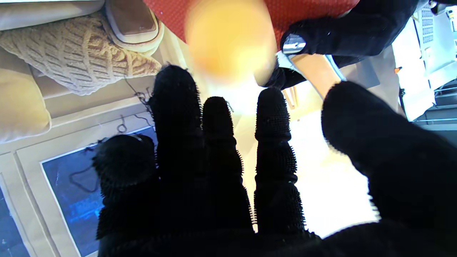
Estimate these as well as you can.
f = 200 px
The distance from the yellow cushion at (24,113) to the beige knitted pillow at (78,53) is 16 centimeters.
